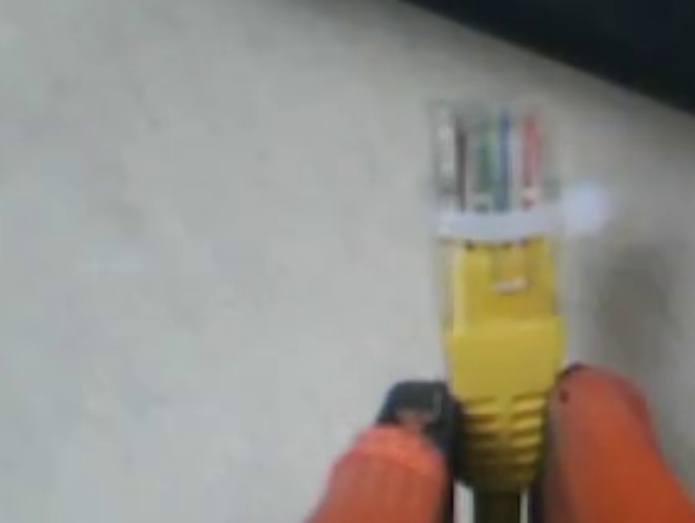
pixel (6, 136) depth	15.7 centimetres
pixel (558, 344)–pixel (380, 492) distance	2.5 centimetres
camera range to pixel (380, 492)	9.5 centimetres
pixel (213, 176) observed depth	15.1 centimetres
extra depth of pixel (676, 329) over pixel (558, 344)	3.0 centimetres
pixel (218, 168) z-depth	15.1 centimetres
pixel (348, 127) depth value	14.5 centimetres
